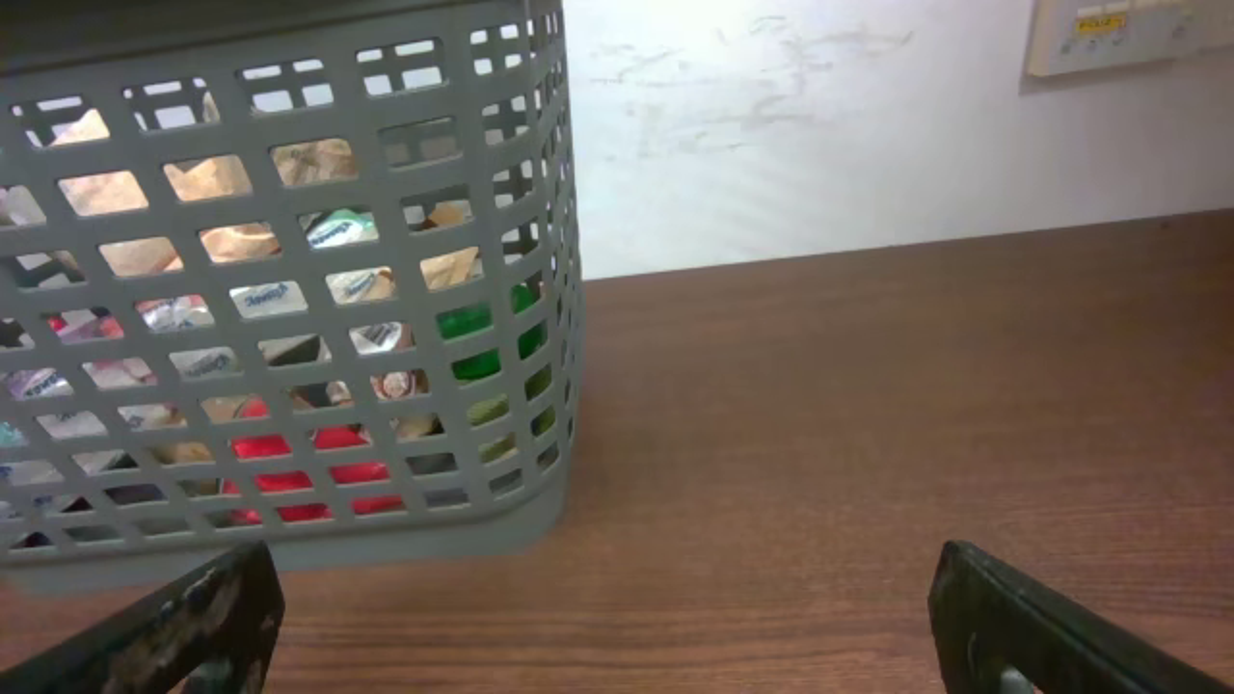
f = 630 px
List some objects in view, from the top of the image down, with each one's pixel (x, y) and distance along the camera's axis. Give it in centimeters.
1. brown paper bag: [214, 176], 20.9 cm
2. brown paper bag: [97, 193], 21.0 cm
3. brown paper bag: [442, 272], 24.1 cm
4. gray plastic basket: [303, 282], 21.9 cm
5. green plastic bottle: [459, 322], 25.5 cm
6. red plastic package: [338, 436], 27.7 cm

